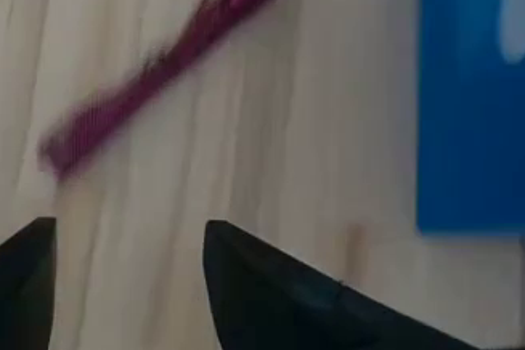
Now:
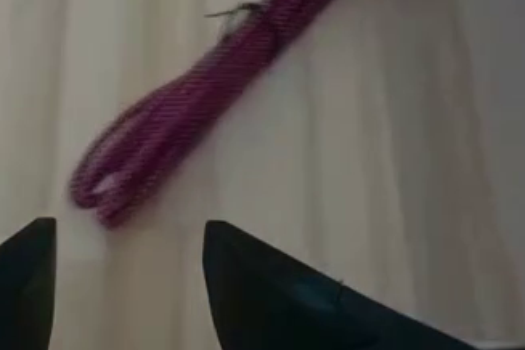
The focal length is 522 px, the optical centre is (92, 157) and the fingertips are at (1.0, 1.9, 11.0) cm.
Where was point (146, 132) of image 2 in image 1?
[92, 124]
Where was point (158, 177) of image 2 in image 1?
[95, 149]
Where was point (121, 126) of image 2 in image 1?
[78, 119]
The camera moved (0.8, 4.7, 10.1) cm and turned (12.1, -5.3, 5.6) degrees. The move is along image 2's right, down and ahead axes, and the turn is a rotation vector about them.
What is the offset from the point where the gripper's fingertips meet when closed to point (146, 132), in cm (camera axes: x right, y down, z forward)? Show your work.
Match in image 1: (92, 124)
Lens distortion: small
With the camera's turn undone = (92, 124) rotated by (-12.1, 5.3, -5.6) degrees = (143, 233)
Parallax in y = 233 - 132 = 101 px
Pixels from centre = 233 - 157 = 76 px
Depth = (focal length · move down - pixels from centre · move ahead) / parallax = (522 · 4.7 - 76 · 10.1) / 101 = (2453.4 - 767.6) / 101 = 1685.8 / 101 = 16.7 cm
Right of the camera = (x - centre x) · depth / focal length = (146 - 92) · 16.7 / 522 = 1.7 cm
Down from the camera = (y - centre y) · depth / focal length = (132 - 157) · 16.7 / 522 = -0.8 cm
Offset = (right, down, depth) - fingertips = (1.7, -0.8, 16.7) - (1.0, 1.9, 11.0) = (0.7, -2.7, 5.7) cm
Between the fingers? no
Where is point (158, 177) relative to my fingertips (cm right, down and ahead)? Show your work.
Match in image 1: (95, 149)
Lens distortion: small
With the camera's turn undone = (95, 149) rotated by (-12.1, 5.3, -5.6) degrees = (149, 258)
Parallax in y = 258 - 177 = 81 px
Pixels from centre = 258 - 157 = 101 px
Depth = (focal length · move down - pixels from centre · move ahead) / parallax = (522 · 4.7 - 101 · 10.1) / 81 = (2453.4 - 1020.1) / 81 = 1433.3 / 81 = 17.7 cm
Right of the camera = (x - centre x) · depth / focal length = (158 - 92) · 17.7 / 522 = 2.2 cm
Down from the camera = (y - centre y) · depth / focal length = (177 - 157) · 17.7 / 522 = 0.7 cm
Offset = (right, down, depth) - fingertips = (2.2, 0.7, 17.7) - (1.0, 1.9, 11.0) = (1.2, -1.2, 6.7) cm
Between the fingers? no
